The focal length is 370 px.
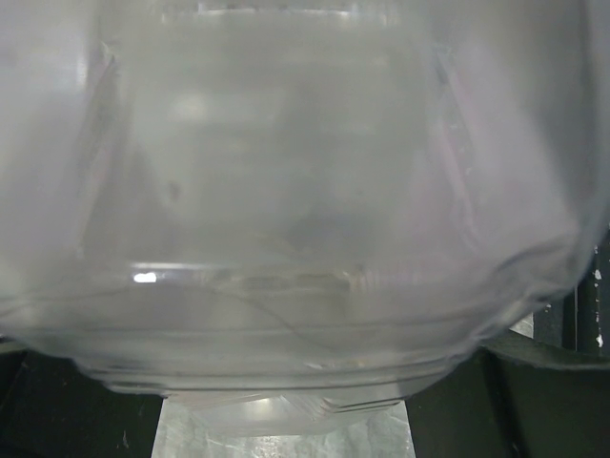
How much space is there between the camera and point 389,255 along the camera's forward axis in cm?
22.4

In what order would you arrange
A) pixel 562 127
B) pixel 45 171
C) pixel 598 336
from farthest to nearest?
1. pixel 562 127
2. pixel 45 171
3. pixel 598 336

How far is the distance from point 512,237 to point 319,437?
17.3 centimetres

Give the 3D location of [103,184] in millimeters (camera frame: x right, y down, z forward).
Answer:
(-131, -31, 243)

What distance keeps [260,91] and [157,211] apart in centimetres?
11.4

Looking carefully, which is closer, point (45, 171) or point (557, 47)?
point (45, 171)

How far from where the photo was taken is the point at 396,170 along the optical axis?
25.3 centimetres

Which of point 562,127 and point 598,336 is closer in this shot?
point 598,336

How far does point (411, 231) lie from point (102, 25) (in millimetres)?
270

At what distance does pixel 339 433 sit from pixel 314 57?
0.852 ft

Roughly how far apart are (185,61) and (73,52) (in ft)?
0.266

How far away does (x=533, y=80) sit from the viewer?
0.276 m

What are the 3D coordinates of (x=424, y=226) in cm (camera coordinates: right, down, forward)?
(7.6, -0.3, 23.5)

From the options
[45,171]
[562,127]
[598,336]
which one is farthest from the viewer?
[562,127]

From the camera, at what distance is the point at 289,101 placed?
0.271 m

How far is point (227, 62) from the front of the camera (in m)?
0.275

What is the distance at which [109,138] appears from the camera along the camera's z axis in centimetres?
25.6

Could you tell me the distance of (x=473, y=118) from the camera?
26.6 centimetres

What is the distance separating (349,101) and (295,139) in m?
0.051

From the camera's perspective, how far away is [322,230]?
231mm

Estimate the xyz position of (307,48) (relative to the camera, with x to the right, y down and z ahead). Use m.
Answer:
(0.003, -0.140, 0.283)

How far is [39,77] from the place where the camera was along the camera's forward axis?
265 millimetres

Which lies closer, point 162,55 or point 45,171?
point 45,171
